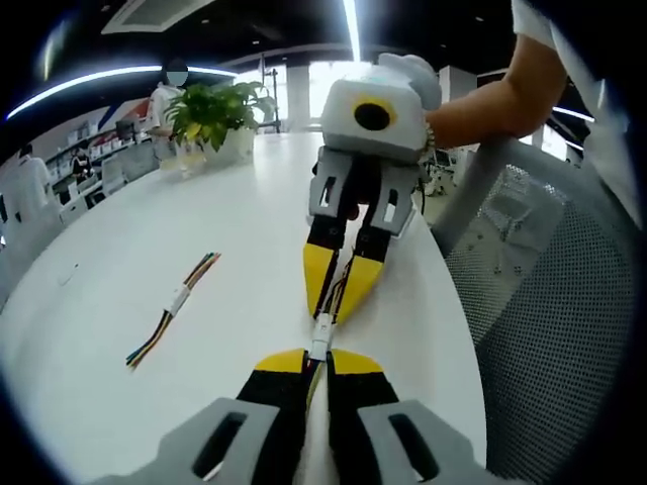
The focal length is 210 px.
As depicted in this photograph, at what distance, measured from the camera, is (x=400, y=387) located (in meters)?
0.11

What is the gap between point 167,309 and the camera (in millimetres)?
148

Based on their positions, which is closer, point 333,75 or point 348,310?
point 348,310

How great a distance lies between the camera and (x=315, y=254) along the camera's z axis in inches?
5.59

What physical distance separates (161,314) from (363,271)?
0.18 metres

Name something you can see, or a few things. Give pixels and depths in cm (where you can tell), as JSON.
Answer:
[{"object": "spare cable", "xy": [174, 306]}, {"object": "white connector", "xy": [320, 334], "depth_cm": 13.2}, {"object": "white table", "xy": [233, 232], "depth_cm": 26.7}, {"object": "potted plant", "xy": [215, 116], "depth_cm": 50.3}]

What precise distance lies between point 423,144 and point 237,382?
0.20 meters

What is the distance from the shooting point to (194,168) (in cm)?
58.6

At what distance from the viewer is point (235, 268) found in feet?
0.69

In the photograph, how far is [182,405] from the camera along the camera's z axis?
0.09m

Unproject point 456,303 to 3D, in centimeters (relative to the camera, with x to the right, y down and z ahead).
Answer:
(12.8, 5.1, 16.8)

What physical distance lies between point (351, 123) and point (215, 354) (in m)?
0.19

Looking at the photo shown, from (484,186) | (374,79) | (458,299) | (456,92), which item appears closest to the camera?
(374,79)

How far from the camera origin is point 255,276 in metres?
0.20

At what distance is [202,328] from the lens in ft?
0.48

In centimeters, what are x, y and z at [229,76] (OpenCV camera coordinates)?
(-233.8, -449.5, 377.5)

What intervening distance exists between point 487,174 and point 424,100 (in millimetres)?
152

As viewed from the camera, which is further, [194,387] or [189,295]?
[189,295]
